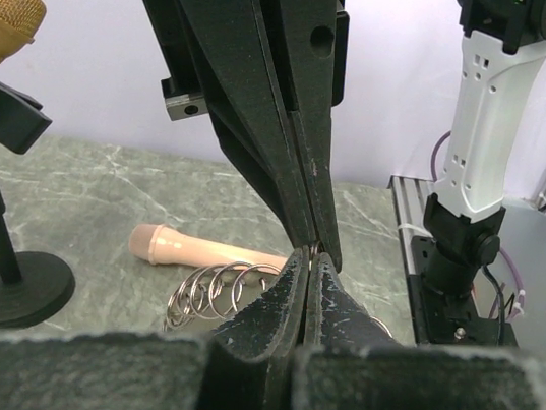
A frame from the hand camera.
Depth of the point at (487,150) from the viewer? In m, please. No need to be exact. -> 0.40
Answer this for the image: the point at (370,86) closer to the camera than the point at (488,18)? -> no
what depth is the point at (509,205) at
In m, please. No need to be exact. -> 0.77
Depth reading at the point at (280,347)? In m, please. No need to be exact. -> 0.07
